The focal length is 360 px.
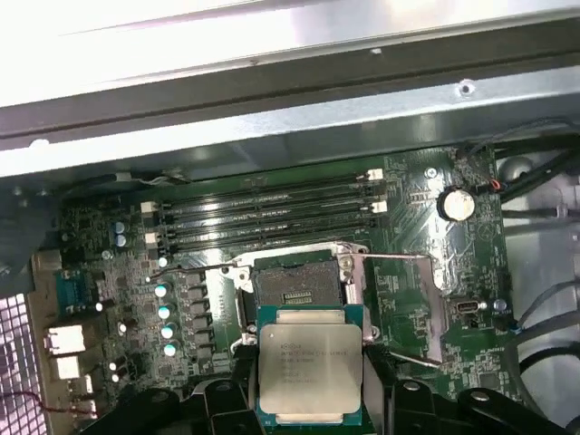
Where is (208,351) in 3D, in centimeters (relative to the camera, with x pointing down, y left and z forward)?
(9.0, 5.6, 24.9)

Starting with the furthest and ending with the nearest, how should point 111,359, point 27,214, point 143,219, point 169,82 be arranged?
point 111,359
point 143,219
point 27,214
point 169,82

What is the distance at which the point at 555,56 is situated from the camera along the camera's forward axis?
0.093m

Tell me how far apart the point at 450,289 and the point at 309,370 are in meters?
0.145

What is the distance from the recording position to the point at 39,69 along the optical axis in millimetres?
266

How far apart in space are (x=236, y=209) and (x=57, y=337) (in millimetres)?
141

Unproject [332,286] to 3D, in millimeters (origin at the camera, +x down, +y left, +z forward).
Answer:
(44, -29, 244)

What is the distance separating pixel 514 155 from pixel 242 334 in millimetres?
230

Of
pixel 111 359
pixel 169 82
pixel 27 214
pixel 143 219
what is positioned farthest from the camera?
pixel 111 359

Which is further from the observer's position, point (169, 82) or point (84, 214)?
point (84, 214)

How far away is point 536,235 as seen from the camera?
0.835 feet

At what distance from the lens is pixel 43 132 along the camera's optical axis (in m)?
0.098

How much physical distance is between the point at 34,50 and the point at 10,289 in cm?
18.1

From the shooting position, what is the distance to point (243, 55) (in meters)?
0.264

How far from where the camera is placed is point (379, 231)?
9.63 inches

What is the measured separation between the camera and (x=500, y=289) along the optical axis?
24.2 cm

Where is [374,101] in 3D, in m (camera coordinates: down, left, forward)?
(-0.032, -0.023, 0.095)

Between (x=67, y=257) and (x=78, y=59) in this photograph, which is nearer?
(x=67, y=257)

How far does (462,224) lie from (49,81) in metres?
0.318

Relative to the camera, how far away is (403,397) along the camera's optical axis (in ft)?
0.336

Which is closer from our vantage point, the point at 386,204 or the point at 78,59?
the point at 386,204

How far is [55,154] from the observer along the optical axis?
99 mm

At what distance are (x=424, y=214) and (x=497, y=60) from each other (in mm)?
160
